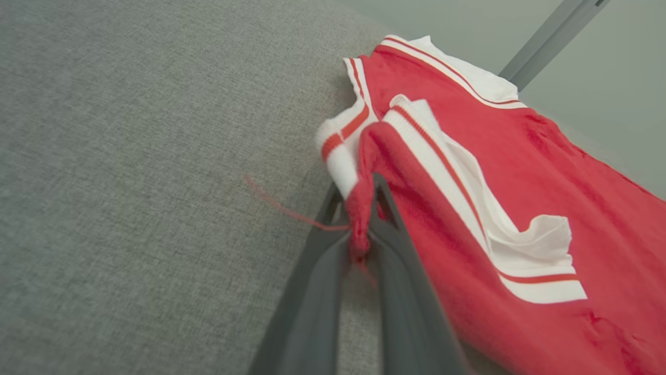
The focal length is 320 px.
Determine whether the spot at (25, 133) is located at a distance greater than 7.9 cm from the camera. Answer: yes
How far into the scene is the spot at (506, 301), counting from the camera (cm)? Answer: Close to 12.8 cm.
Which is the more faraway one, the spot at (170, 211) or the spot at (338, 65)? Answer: The spot at (338, 65) lies farther out.
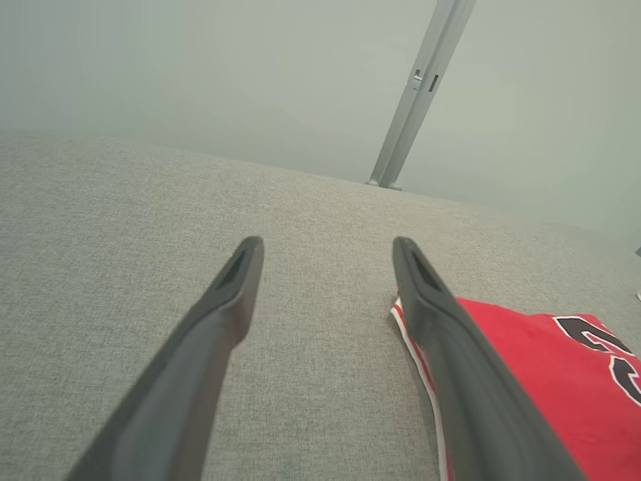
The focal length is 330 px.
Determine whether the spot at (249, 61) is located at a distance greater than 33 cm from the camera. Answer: yes
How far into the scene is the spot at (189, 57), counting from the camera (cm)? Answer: Close to 58.8 cm.
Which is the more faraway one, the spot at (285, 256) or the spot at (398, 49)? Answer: The spot at (398, 49) lies farther out.
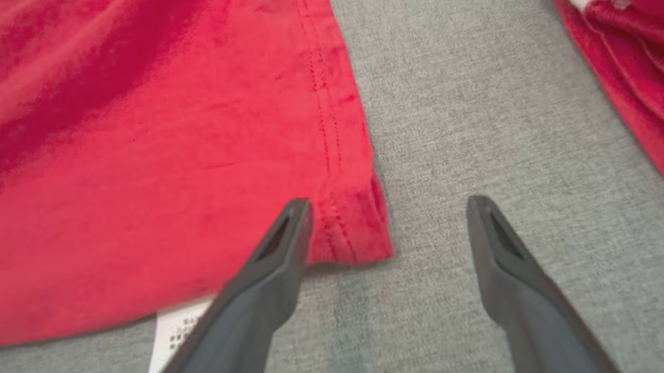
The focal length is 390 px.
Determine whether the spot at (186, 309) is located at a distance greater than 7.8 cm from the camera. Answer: yes
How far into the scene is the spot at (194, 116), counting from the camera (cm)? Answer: Close to 17.0 cm.
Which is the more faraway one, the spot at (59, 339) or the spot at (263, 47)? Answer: The spot at (263, 47) lies farther out.
